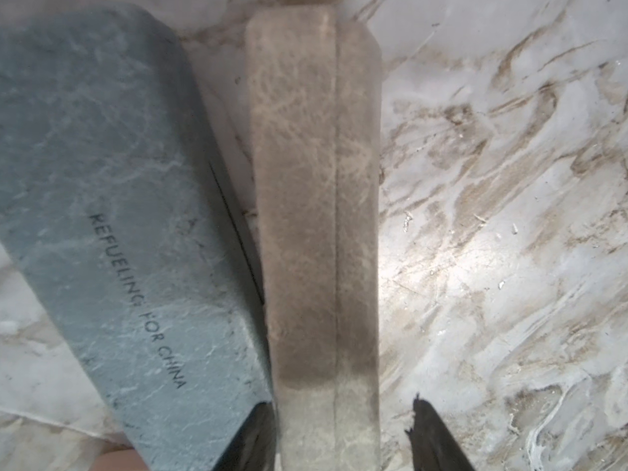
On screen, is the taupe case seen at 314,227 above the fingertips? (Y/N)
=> Y.
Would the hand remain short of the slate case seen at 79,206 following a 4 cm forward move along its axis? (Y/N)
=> N.
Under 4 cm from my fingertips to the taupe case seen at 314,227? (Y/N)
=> N.
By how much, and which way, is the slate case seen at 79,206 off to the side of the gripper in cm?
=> 7.8 to the left
